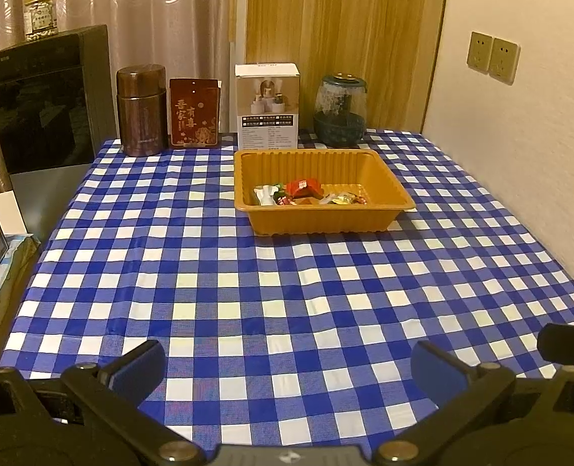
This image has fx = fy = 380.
1. depth from camera for the spot at pixel column 12, row 7
Roughly is fine. Say it as you would aloud.
one thousand one hundred forty-three millimetres
2. depth from camera for the spot at pixel column 29, row 271
Roughly is fine. Say it as you would aloud.
nine hundred sixty-one millimetres
3. depth from camera for the spot at pixel column 404, row 265
Roughly is fine. Say it as you would aloud.
five hundred thirty-six millimetres
4. depth from camera for the spot at pixel column 386, row 157
Roughly is fine. Say it as you would aloud.
eight hundred forty-eight millimetres
